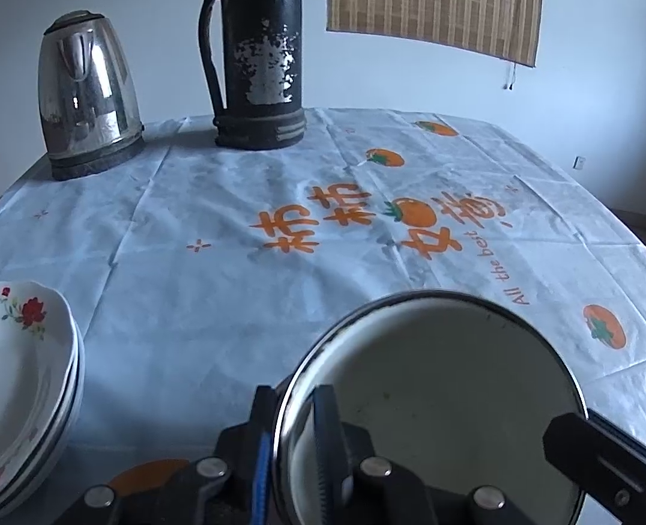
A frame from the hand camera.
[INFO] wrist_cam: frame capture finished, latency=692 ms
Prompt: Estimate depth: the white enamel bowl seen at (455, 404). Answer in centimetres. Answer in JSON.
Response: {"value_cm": 12.9}

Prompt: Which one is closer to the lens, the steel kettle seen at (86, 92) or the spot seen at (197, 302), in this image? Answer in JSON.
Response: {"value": "spot seen at (197, 302)"}

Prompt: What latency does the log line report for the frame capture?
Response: The log line reports a latency of 692 ms.

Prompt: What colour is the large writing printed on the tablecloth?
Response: The large writing is orange.

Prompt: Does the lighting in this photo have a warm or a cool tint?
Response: The lighting has a cool, bluish tint.

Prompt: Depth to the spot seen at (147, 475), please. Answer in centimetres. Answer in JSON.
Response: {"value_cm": 14.8}

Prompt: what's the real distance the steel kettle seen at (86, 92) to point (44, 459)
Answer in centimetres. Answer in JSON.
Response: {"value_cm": 47.3}

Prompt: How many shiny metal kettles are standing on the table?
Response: There is one shiny metal kettle on the table.

